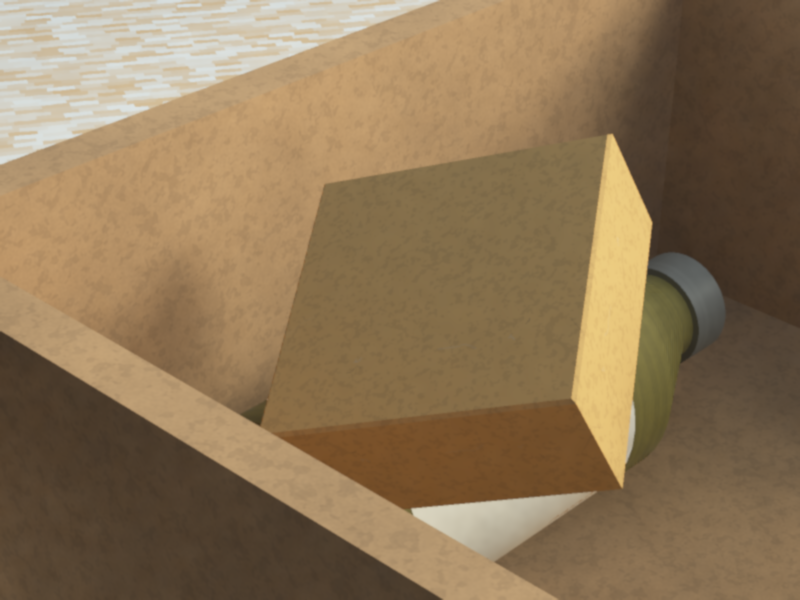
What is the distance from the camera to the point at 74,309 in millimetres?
427

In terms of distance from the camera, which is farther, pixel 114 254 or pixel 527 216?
pixel 114 254

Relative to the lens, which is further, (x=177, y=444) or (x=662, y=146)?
(x=662, y=146)

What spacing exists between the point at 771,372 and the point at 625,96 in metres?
0.095

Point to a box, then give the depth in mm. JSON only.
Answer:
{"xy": [470, 327], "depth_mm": 381}

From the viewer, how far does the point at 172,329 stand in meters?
0.454

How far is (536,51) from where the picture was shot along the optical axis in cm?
52.5

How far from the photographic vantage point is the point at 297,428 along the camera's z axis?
1.252 ft

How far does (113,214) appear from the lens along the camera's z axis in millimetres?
425

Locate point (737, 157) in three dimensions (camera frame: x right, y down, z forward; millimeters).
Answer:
(105, -45, 579)

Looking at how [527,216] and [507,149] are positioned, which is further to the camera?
[507,149]

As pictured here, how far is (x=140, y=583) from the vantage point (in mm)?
348

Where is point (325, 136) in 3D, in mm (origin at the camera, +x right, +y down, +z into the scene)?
(-19, -41, 470)

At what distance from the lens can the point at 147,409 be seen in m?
0.328

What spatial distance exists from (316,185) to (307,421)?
10.8cm

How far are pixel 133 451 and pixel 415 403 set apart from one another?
2.57 inches

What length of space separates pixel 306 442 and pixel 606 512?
142 millimetres

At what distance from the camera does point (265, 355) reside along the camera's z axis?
19.07 inches
